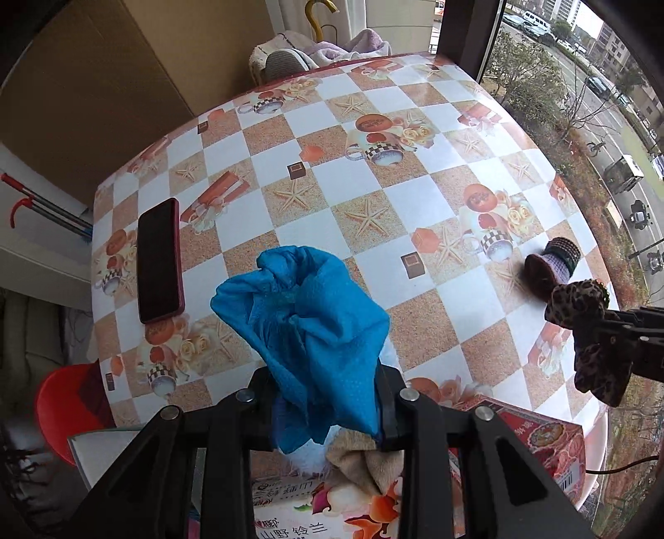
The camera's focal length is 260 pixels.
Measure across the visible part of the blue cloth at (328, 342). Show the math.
True span ≈ 4.7 cm
Opposite edges: (268, 370), (388, 315)
Span in the image = √((388 − 268)² + (370 − 315)²) = 132 px
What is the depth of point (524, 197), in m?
0.257
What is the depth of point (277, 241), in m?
0.271
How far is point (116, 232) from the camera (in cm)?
30.1
